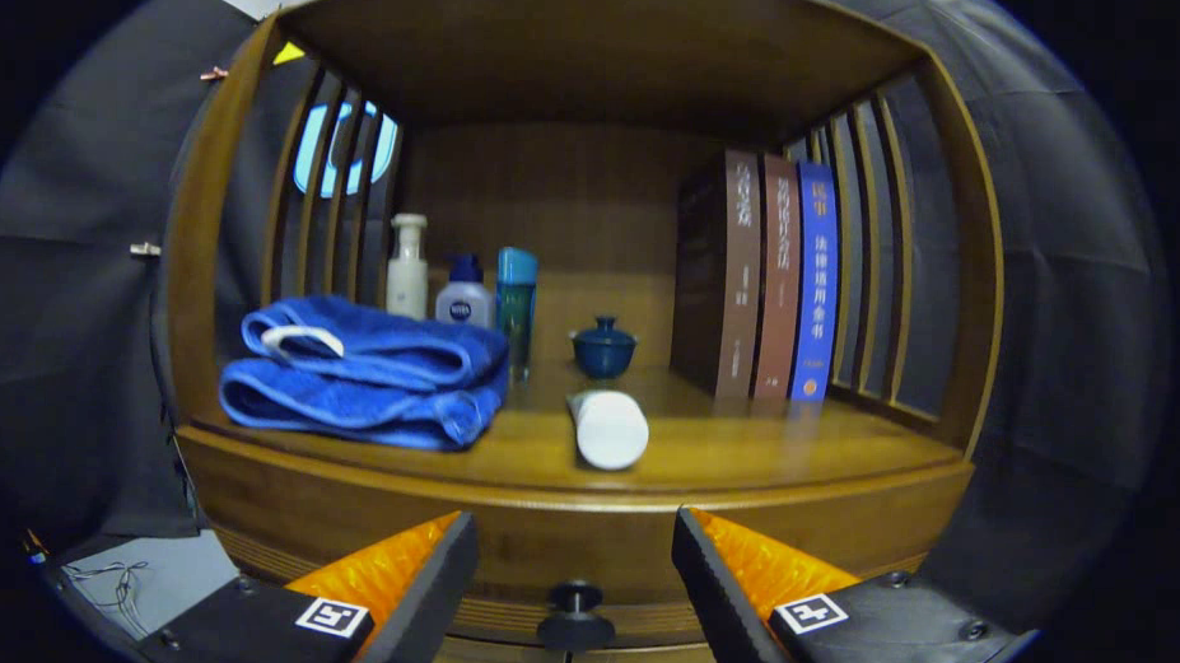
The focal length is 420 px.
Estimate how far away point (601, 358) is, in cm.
45.7
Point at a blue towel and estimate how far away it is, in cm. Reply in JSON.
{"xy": [415, 355], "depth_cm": 26.8}
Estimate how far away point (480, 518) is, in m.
0.19
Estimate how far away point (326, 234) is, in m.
0.40
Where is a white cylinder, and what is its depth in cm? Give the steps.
Position in the image: (612, 428)
Edge pixels: (576, 435), (646, 421)
Size in the image = sqrt((646 - 576)**2 + (435 - 421)**2) = 71 px
Actual size ~ 3.8 cm
Distance from the camera = focal length * actual size / size in the image = 420 * 3.8 / 71 = 22.5 cm
